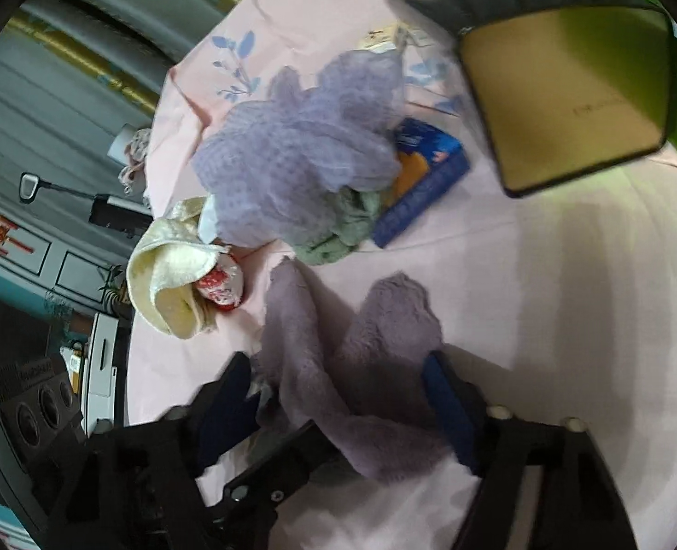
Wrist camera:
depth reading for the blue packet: 13.0 centimeters
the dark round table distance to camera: dark round table not found
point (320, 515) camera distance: 10.9 centimeters
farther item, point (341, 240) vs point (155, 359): point (155, 359)
